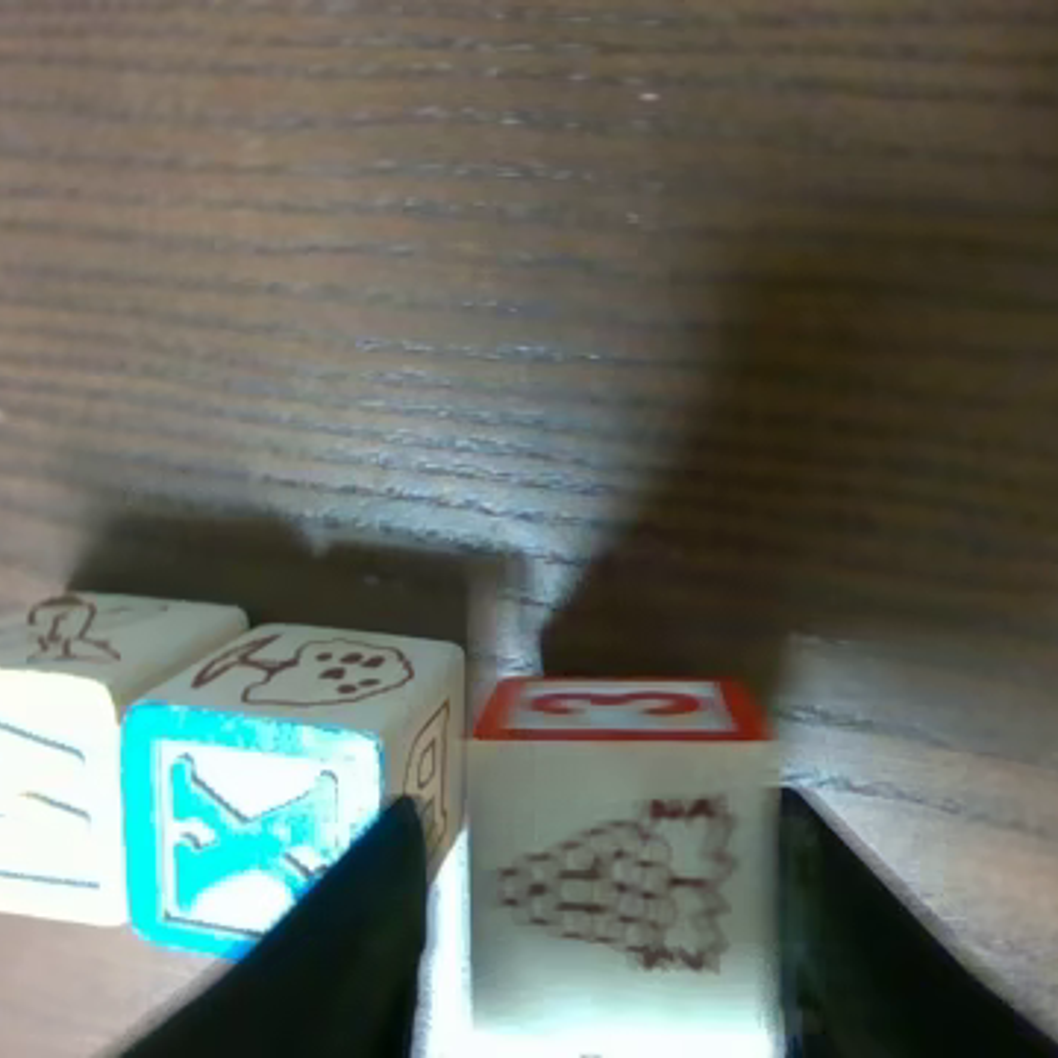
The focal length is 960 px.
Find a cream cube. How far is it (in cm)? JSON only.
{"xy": [301, 730], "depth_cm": 10.0}
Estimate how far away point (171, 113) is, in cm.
12.1
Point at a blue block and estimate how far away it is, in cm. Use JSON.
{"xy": [248, 789], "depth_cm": 10.2}
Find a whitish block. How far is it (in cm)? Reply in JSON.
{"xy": [7, 703], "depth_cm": 10.6}
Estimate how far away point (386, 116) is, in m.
0.116
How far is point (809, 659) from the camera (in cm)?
11.9
